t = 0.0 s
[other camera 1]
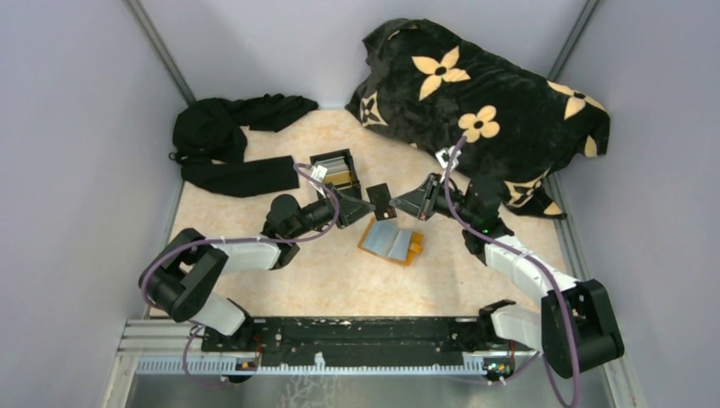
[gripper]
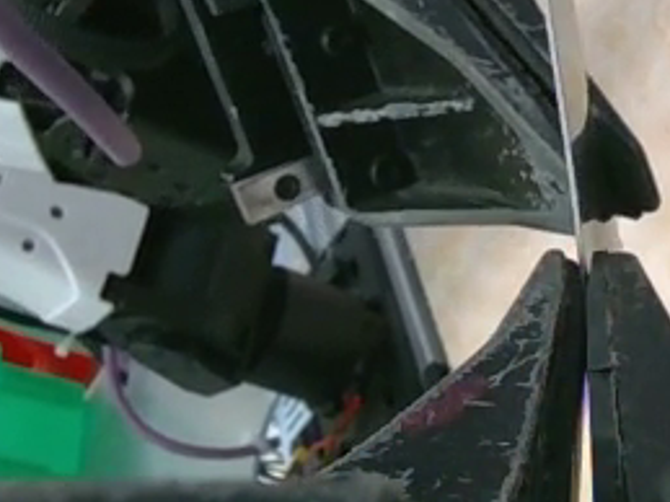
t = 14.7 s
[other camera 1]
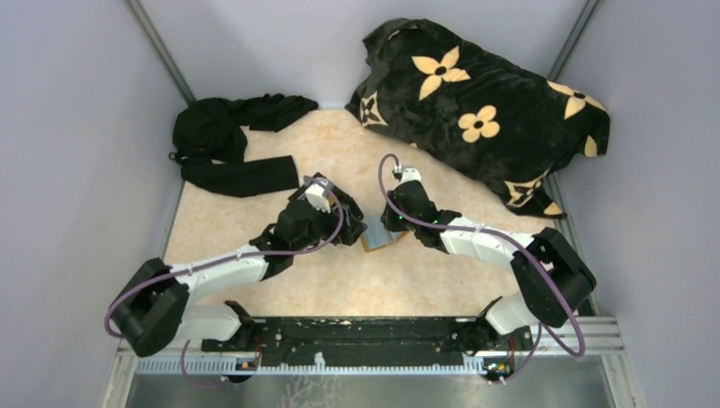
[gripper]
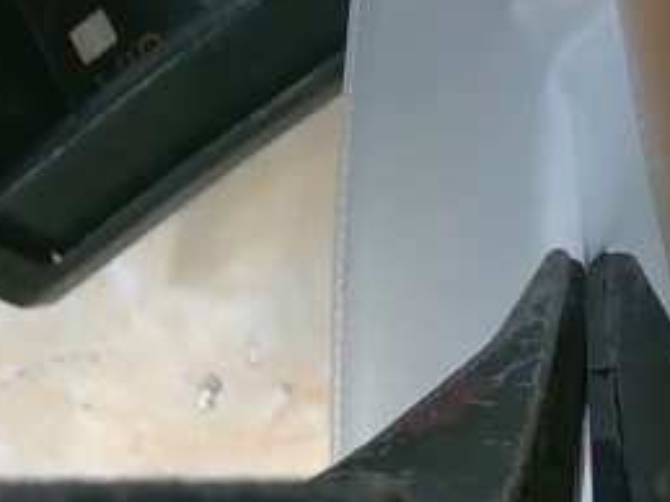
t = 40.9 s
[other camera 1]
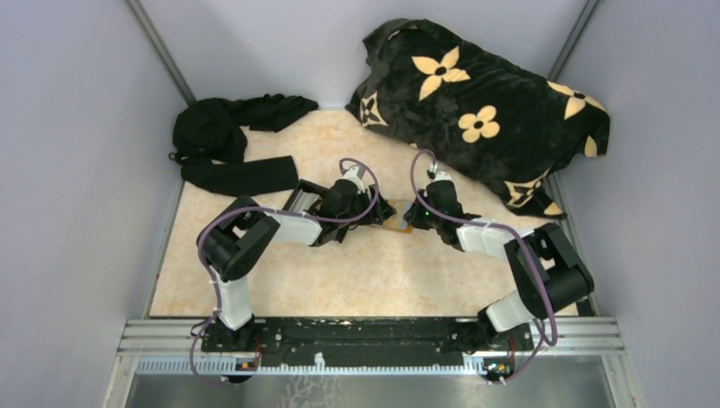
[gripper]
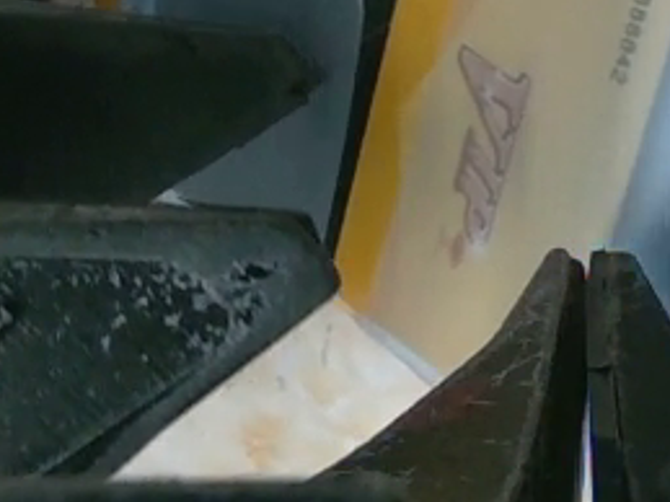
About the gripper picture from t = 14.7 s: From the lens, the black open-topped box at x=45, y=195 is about 23.3 cm away.
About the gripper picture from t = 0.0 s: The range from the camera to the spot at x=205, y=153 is 36.2 cm.
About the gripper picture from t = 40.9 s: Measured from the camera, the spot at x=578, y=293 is 12.5 cm away.
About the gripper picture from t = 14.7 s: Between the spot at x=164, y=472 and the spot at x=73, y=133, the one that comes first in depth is the spot at x=73, y=133.
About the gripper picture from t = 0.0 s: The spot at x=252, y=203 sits 25.7 cm from the camera.
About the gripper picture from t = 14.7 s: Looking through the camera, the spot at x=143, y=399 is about 28.0 cm away.
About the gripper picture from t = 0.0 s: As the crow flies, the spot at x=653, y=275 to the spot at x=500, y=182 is 26.7 cm.
